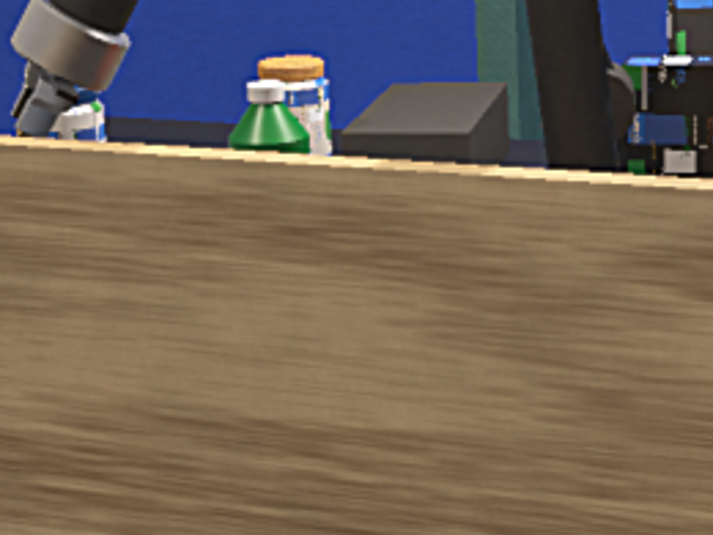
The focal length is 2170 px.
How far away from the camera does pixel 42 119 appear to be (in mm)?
1677

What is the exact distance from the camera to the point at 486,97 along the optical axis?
2.167 meters

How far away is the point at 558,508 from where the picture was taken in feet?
3.560

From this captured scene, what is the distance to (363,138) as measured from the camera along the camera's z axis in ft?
6.636

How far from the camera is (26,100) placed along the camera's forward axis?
1701 mm

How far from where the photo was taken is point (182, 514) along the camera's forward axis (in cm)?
119.6

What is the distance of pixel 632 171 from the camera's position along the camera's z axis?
170.7 centimetres

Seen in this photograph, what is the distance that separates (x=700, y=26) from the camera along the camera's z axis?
2.043 metres

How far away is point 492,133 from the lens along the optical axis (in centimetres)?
214.1
